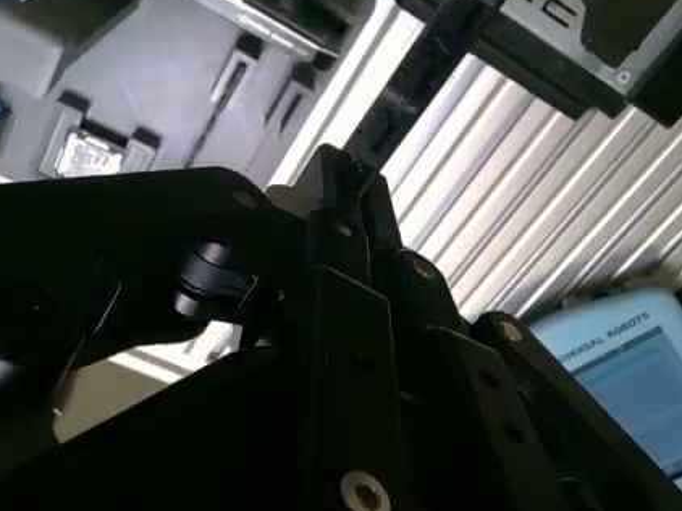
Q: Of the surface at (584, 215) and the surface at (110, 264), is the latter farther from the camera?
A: No.
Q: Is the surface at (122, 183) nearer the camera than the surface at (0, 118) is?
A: Yes.
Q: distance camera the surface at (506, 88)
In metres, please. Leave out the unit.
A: 0.385
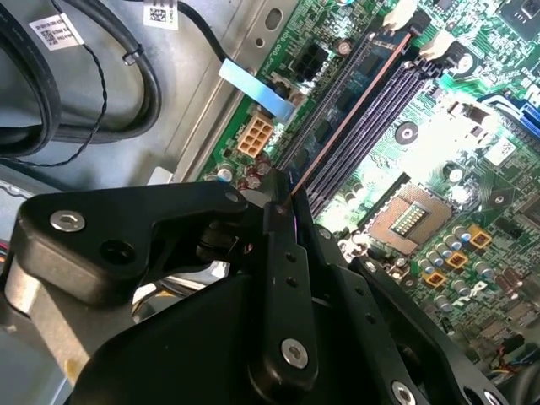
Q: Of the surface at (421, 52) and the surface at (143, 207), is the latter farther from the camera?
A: No.
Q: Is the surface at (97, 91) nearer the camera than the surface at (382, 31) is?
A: No.
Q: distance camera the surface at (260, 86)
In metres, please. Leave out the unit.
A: 0.140
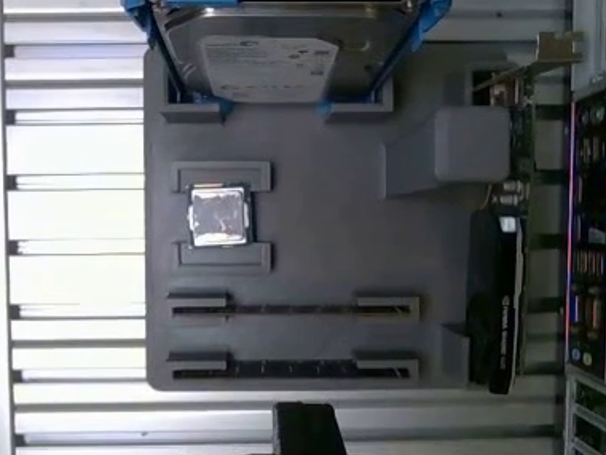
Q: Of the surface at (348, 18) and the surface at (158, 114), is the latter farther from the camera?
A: Yes.
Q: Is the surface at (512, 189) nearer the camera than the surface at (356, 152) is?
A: Yes.
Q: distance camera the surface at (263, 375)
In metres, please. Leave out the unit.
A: 0.368
